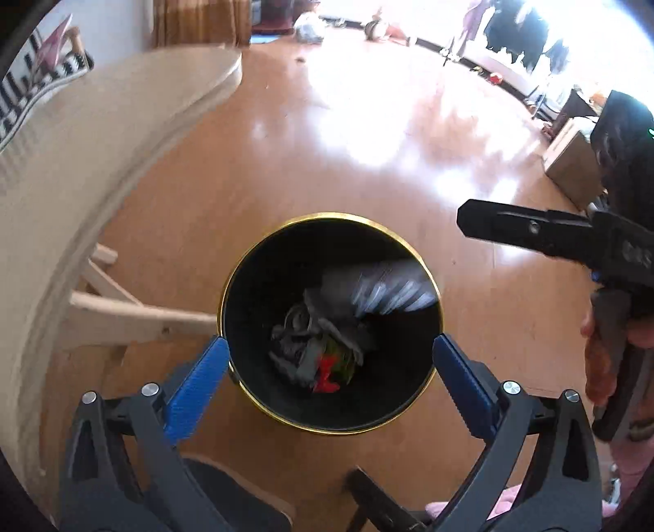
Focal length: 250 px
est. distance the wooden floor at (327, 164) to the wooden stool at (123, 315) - 68.0 cm
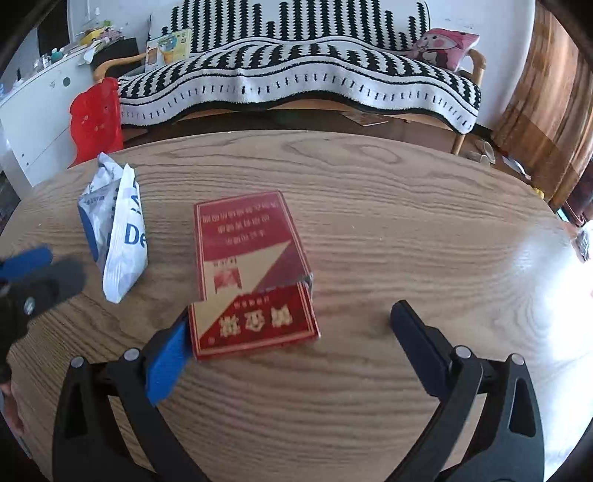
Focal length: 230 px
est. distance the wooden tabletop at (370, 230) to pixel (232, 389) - 12.6 cm
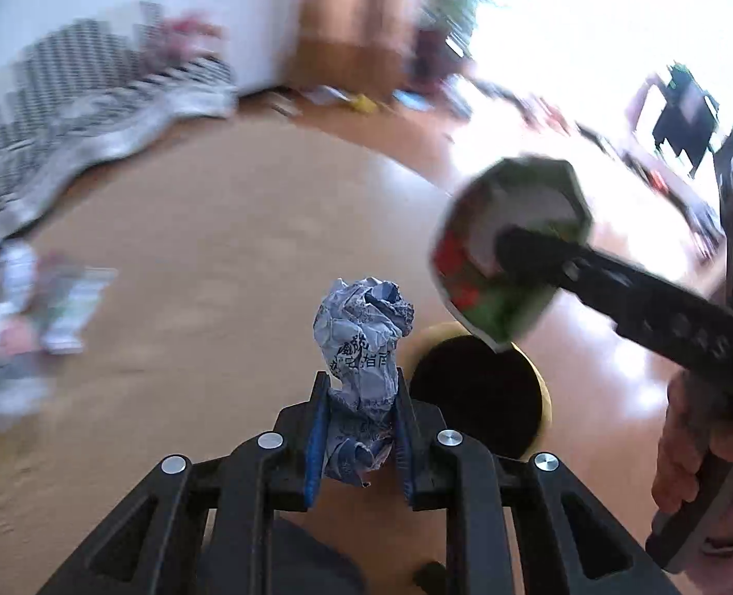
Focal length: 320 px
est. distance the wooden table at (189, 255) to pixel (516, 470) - 32.4 cm
